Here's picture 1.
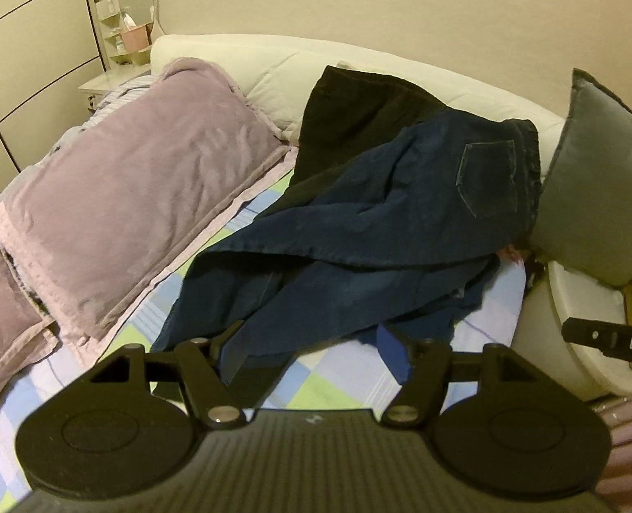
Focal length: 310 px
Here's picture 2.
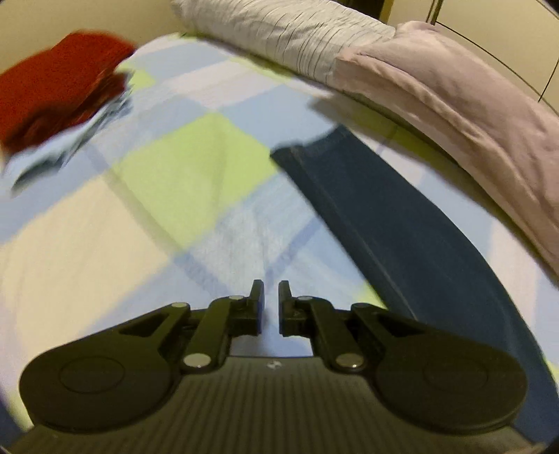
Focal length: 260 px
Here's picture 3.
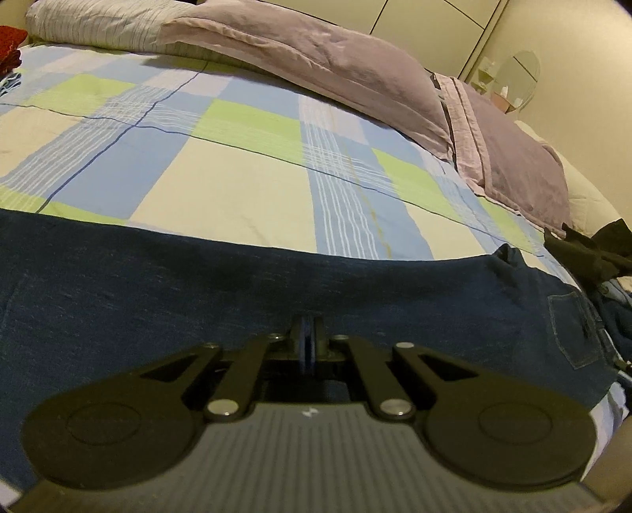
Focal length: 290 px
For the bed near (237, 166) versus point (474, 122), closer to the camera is the bed near (237, 166).
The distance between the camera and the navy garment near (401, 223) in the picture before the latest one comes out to 0.26 metres.
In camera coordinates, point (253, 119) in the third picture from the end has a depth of 0.75 metres.
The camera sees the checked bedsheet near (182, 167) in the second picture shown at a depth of 0.25 metres.
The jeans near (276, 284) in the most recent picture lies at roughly 0.18 metres from the camera.
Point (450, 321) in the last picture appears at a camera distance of 0.21 metres.
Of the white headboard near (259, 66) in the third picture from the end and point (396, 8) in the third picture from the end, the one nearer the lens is point (396, 8) in the third picture from the end.
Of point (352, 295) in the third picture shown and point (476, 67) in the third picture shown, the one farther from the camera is point (476, 67) in the third picture shown.
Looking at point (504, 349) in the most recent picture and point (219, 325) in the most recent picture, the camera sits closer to point (219, 325) in the most recent picture.
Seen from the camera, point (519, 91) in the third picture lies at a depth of 1.41 metres.
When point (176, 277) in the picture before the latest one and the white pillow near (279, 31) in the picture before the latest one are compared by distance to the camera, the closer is point (176, 277) in the picture before the latest one.
